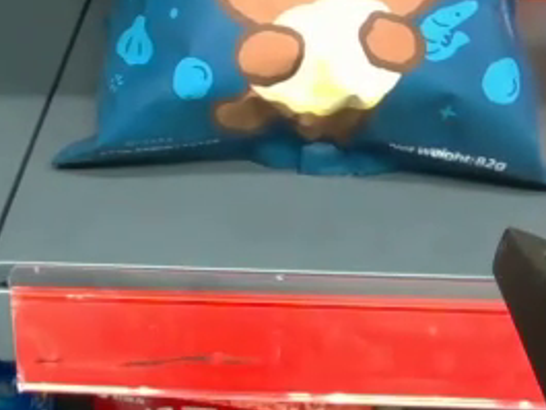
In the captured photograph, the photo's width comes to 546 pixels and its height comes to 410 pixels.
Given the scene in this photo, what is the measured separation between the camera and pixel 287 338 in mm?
241

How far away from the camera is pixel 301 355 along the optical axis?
0.800 feet

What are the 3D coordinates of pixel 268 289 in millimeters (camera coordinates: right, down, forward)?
(-2, 31, 242)

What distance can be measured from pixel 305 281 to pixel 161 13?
0.110 metres

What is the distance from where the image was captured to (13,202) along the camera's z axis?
263mm

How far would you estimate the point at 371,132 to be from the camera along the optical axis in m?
0.261

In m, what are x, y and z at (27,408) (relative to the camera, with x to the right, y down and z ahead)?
(-0.194, 0.161, 0.500)

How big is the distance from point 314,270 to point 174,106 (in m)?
0.080

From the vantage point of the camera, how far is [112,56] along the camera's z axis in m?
0.264

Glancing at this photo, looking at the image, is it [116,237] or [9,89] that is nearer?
[116,237]

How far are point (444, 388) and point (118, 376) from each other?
0.120 m

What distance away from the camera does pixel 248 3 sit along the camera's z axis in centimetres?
23.7

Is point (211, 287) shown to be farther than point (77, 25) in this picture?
No

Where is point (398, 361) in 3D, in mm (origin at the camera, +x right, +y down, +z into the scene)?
(45, 57, 246)

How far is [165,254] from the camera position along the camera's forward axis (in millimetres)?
245

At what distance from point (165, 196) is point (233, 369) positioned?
0.075m

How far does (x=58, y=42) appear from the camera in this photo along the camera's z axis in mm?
369

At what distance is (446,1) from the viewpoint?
0.792ft

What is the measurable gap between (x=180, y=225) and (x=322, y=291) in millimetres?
60

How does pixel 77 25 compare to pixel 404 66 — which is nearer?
pixel 404 66

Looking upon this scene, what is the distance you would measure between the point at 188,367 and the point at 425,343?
0.282ft
